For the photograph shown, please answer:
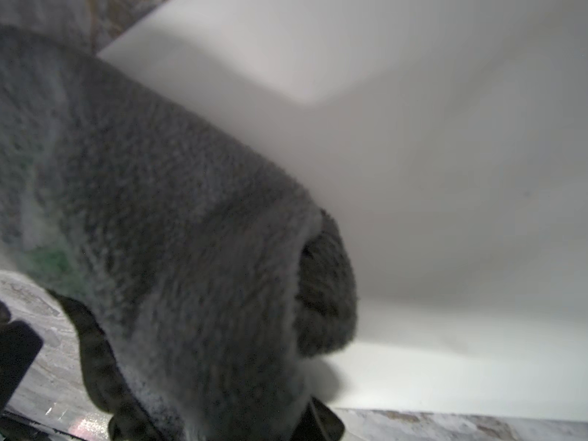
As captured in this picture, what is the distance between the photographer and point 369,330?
9.5cm

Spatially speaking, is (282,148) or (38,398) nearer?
(282,148)

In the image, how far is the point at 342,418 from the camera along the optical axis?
0.131m

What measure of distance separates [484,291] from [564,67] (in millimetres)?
53

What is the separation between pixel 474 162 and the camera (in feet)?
0.201

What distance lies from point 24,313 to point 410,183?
224 mm

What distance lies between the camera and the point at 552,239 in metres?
0.067

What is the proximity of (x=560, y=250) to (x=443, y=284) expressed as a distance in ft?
0.086

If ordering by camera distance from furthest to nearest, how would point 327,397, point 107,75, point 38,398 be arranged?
point 38,398 → point 327,397 → point 107,75

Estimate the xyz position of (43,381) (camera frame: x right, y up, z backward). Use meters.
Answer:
(-0.207, -0.124, -0.187)

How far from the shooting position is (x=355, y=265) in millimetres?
83

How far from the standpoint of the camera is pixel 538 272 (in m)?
0.071

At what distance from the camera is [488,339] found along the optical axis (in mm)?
85

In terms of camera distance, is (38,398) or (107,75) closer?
(107,75)

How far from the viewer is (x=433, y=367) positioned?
9.8 cm

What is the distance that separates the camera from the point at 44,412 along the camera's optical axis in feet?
0.732

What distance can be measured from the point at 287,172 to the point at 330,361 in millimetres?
82

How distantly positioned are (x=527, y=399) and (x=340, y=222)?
92mm

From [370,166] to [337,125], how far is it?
0.043 ft

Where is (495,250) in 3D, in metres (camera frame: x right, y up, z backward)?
(0.053, -0.007, -0.070)

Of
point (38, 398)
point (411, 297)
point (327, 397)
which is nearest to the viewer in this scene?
point (411, 297)

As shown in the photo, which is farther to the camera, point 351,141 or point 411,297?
point 411,297

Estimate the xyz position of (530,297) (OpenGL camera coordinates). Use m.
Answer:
(0.065, -0.020, -0.075)
